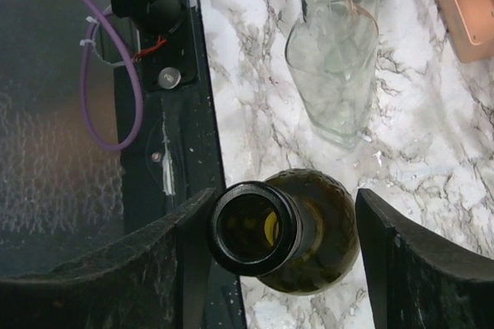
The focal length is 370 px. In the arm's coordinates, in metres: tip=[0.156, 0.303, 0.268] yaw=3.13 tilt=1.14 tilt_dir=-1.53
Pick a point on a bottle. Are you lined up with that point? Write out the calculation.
Bottle: pixel (283, 237)
Going straight down, the gripper lands at: (288, 195)
Offset right in the image ≈ 0.004 m
Offset up in the image ≈ -0.018 m
Image right, in the arm's axes = (cos(yaw), sin(yaw)) = (cos(3.13), sin(3.13)) = (-1.000, 0.012)
Image up, in the arm's axes = (-sin(yaw), cos(yaw)) = (-0.012, -1.000)
Move = offset right × image right + offset up × image up = 0.004 × (-1.000, 0.012) + (-0.018) × (-0.012, -1.000) = (-0.004, 0.018) m
Target = tip + move = (0.156, 0.303) + (-0.004, 0.018) = (0.152, 0.321) m
Length of the move = √((-0.004)² + 0.018²) = 0.018 m
Lined up (within 0.02 m)? 0.018 < 0.02, so yes
